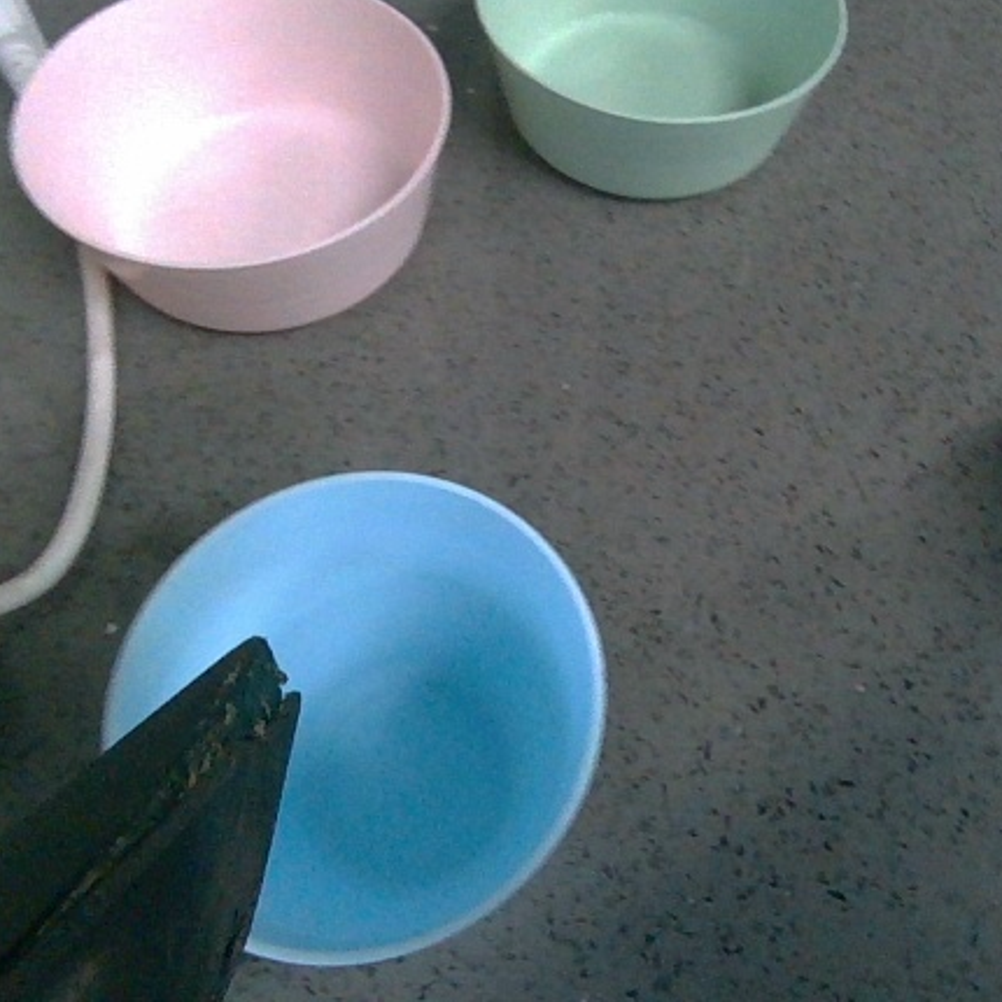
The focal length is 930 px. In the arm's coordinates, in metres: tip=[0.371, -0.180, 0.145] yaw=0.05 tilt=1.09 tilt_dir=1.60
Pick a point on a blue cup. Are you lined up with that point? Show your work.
Blue cup: at (387, 802)
Going straight down, the gripper lands at: (604, 774)
Gap right in the image ≈ -0.044 m
Gap up in the image ≈ 0.010 m (measured parallel to the ground, though from here the point appears below the landing spot)
Image right, in the arm's axes = (cos(yaw), sin(yaw)) = (cos(0.05), sin(0.05)) = (0.999, 0.050)
Image up, in the arm's axes = (-sin(yaw), cos(yaw)) = (-0.050, 0.999)
Move = gap right * image right + gap up * image up = -0.044 * (0.999, 0.050) + 0.010 * (-0.050, 0.999) = (-0.044, 0.008) m
Target = tip + move = (0.371, -0.180) + (-0.044, 0.008) = (0.327, -0.172) m
Length of the move = sqrt((-0.044)^2 + 0.008^2) = 0.045 m
Lined up (within 0.02 m)? 0.045 >= 0.02, so no
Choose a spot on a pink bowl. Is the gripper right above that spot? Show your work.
Pink bowl: at (231, 133)
Going straight down, the gripper lands at: (604, 774)
Gap right in the image ≈ -0.117 m
Gap up in the image ≈ 0.219 m
Image right, in the arm's axes = (cos(yaw), sin(yaw)) = (cos(0.05), sin(0.05)) = (0.999, 0.050)
Image up, in the arm's axes = (-sin(yaw), cos(yaw)) = (-0.050, 0.999)
Move = gap right * image right + gap up * image up = -0.117 * (0.999, 0.050) + 0.219 * (-0.050, 0.999) = (-0.128, 0.213) m
Target = tip + move = (0.371, -0.180) + (-0.128, 0.213) = (0.243, 0.033) m
Length of the move = sqrt((-0.128)^2 + 0.213^2) = 0.249 m
Lined up (within 0.02 m)? 0.249 >= 0.02, so no
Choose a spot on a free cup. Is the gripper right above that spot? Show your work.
Free cup: at (667, 24)
Going straight down, the gripper lands at: (604, 774)
Gap right in the image ≈ 0.033 m
Gap up in the image ≈ 0.294 m
Image right, in the arm's axes = (cos(yaw), sin(yaw)) = (cos(0.05), sin(0.05)) = (0.999, 0.050)
Image up, in the arm's axes = (-sin(yaw), cos(yaw)) = (-0.050, 0.999)
Move = gap right * image right + gap up * image up = 0.033 * (0.999, 0.050) + 0.294 * (-0.050, 0.999) = (0.018, 0.295) m
Target = tip + move = (0.371, -0.180) + (0.018, 0.295) = (0.389, 0.115) m
Length of the move = sqrt(0.018^2 + 0.295^2) = 0.296 m
Lined up (within 0.02 m)? 0.296 >= 0.02, so no
